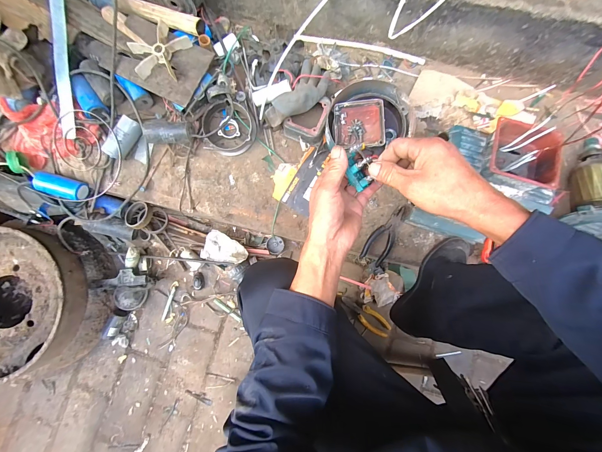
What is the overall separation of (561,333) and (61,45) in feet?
3.41

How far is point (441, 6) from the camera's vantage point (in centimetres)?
54.4

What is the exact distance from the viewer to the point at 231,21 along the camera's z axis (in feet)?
2.25

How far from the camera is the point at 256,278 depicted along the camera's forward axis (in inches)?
14.79

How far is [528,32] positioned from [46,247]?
4.159ft

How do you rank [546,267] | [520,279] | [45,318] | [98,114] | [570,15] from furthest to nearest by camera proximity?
[45,318] > [98,114] > [570,15] > [520,279] > [546,267]

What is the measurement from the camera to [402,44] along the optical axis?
65.6 centimetres

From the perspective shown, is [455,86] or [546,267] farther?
[455,86]

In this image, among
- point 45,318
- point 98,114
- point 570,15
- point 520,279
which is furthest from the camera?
point 45,318

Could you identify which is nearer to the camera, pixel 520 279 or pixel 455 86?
pixel 520 279

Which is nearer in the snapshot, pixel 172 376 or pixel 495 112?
pixel 495 112

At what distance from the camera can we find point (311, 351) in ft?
0.99

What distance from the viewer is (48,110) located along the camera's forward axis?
63.3 centimetres

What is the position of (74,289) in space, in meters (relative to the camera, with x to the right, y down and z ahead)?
(-0.616, 0.173, 0.696)

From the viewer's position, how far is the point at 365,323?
0.77 m

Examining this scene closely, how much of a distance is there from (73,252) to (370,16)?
100.0cm

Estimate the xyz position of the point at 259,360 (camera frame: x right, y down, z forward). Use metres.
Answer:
(-0.050, 0.161, 0.307)

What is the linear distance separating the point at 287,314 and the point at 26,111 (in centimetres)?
83.4

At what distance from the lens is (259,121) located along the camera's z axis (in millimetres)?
662

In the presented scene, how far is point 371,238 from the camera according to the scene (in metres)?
0.64

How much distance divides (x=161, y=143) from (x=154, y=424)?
83.4cm

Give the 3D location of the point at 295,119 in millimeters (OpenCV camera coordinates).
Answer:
(-16, -276, 664)

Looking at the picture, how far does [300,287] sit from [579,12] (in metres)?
0.77
